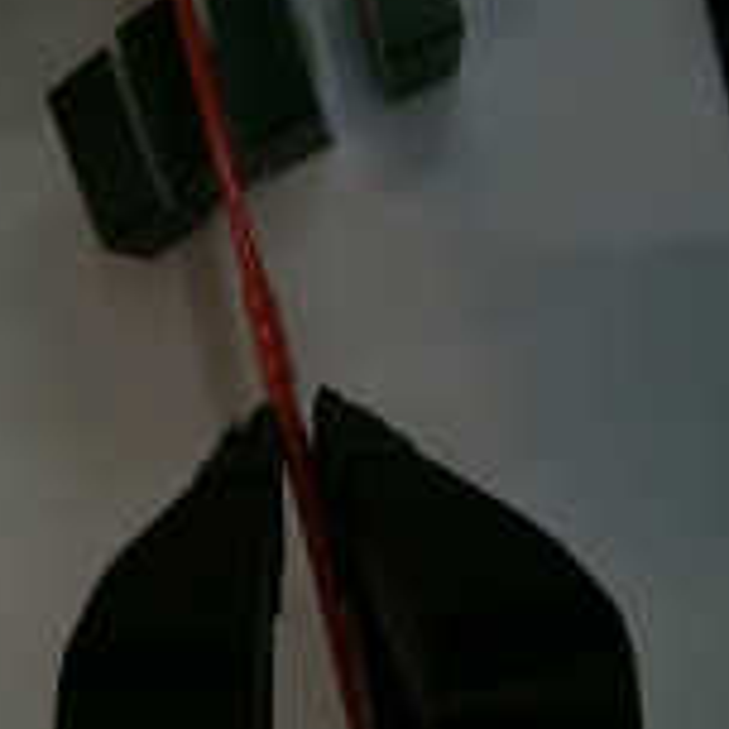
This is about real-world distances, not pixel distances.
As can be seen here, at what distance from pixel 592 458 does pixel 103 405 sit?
146 mm

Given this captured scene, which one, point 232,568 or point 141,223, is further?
point 141,223

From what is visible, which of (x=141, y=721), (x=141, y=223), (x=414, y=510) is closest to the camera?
(x=141, y=721)

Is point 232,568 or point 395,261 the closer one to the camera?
point 232,568

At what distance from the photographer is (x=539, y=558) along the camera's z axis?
87mm

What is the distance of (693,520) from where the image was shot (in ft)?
0.71

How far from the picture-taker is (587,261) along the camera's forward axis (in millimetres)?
217

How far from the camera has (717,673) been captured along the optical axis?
0.22 metres

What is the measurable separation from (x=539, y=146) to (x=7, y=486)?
18.2 cm

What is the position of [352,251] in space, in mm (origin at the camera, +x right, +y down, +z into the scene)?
(-4, -25, 220)

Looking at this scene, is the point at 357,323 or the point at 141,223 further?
the point at 357,323

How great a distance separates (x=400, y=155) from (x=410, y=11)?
4.2 centimetres

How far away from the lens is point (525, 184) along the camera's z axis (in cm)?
21.7

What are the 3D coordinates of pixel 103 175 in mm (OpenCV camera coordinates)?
(-69, -38, 192)

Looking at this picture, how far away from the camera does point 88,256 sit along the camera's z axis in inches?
9.00

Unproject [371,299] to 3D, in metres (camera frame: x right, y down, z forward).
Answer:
(0.002, -0.014, 0.220)

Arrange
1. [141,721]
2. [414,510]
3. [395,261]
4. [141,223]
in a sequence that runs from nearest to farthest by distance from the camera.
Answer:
[141,721], [414,510], [141,223], [395,261]

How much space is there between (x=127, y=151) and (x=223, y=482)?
11.0 cm

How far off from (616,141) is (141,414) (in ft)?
0.49

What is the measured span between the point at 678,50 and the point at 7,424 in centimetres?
21.7

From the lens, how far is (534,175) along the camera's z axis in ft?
0.71

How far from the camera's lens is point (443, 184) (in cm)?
21.9

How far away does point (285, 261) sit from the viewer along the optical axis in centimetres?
22.1
